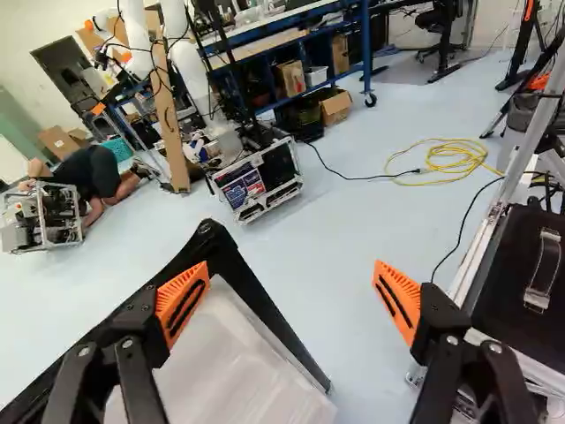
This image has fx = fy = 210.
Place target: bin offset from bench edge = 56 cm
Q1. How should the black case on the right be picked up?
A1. Grip it by the handle on its side and lift it steadily.

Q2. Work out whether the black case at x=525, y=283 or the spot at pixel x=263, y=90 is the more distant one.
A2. The spot at pixel x=263, y=90.

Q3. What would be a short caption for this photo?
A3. Gripper's view of a busy robotics workshop

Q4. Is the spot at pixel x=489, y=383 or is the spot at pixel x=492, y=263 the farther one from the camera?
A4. The spot at pixel x=492, y=263.

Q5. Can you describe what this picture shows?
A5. A gripper with orange fingertips is in a cluttered workshop with a pale floor, a blue-framed workbench, a coiled yellow cable, a black case and a person crouched low on the left.

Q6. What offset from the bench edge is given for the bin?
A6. 56 cm

